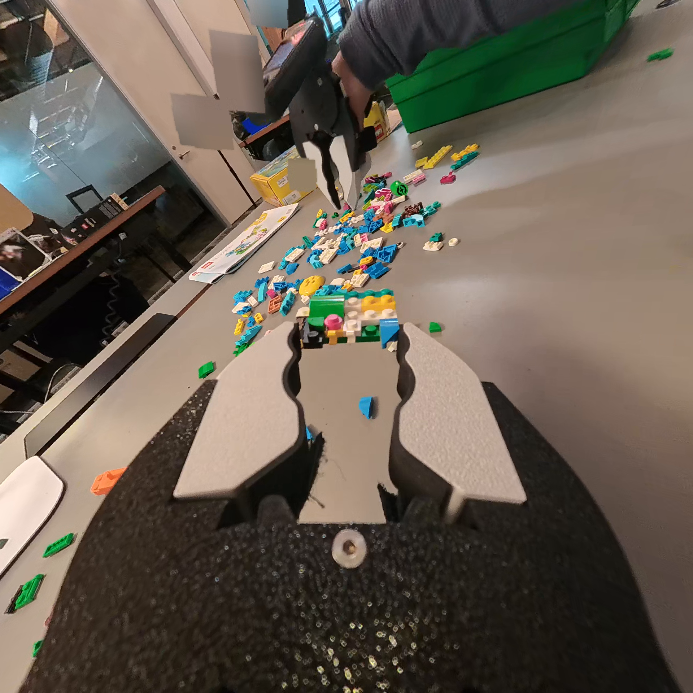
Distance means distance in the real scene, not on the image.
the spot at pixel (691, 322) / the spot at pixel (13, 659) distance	43.1 centimeters
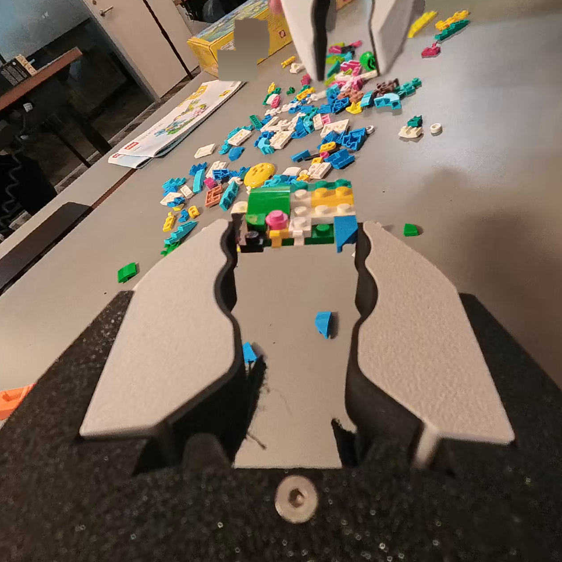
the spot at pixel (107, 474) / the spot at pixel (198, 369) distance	2.2 centimeters
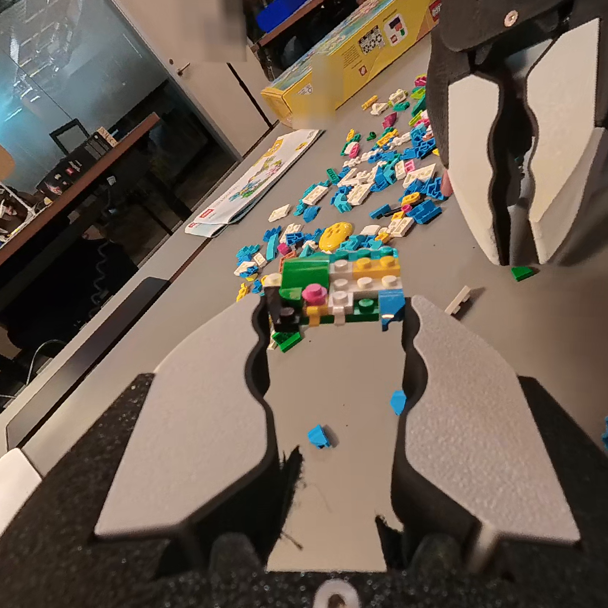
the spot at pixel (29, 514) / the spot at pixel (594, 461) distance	9.6 centimeters
